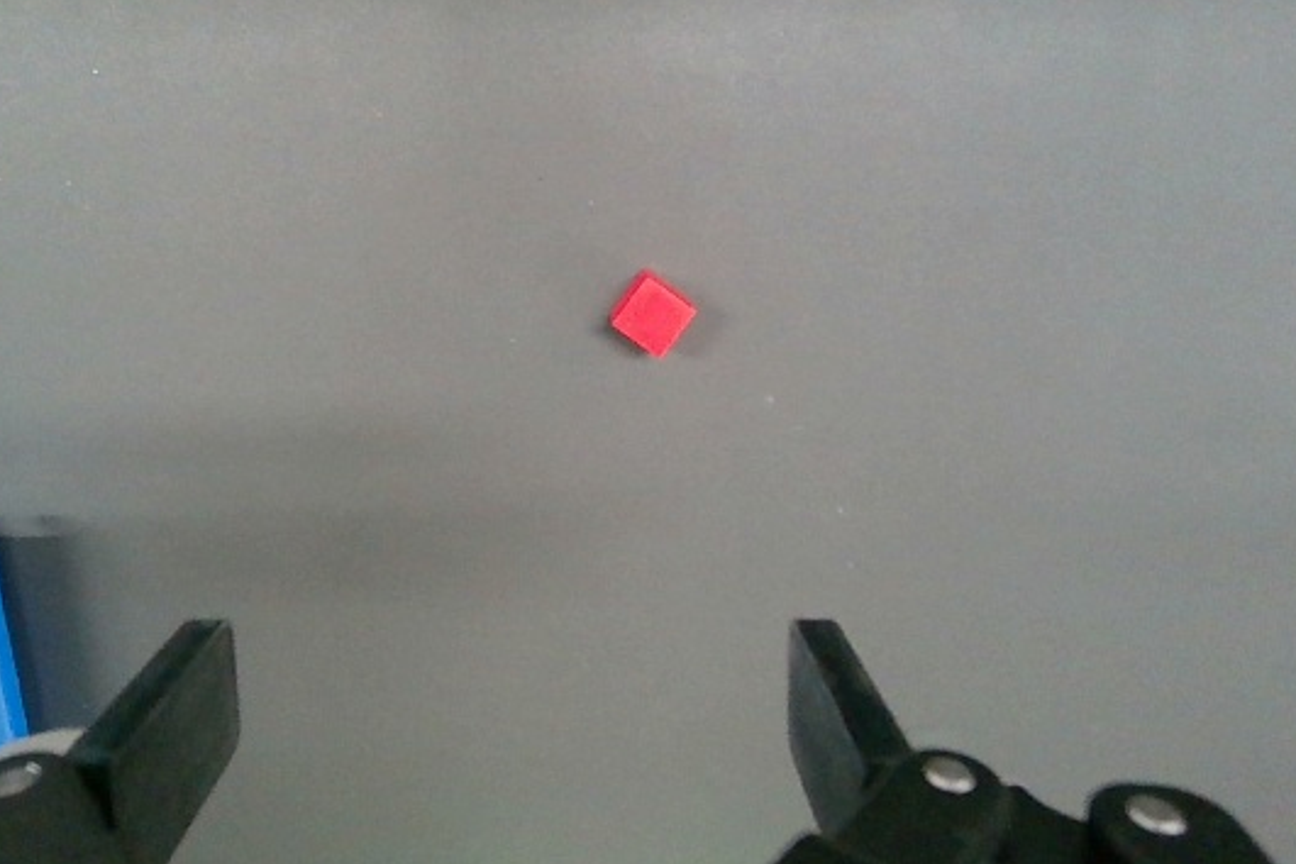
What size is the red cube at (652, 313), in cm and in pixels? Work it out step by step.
Physical size: about 4.1 cm
Edges: (632, 341), (673, 286)
Size in the image = sqrt((673 - 632)^2 + (341 - 286)^2) = 69 px
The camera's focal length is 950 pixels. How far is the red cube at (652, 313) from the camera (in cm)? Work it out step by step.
Distance = focal length * physical size / size in the image = 950 * 4.1 / 69 = 56.4 cm
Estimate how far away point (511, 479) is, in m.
0.604
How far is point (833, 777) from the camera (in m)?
0.123
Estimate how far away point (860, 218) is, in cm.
57.3
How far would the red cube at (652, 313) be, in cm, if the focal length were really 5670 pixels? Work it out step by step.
Distance = focal length * physical size / size in the image = 5670 * 4.1 / 69 = 336.9 cm
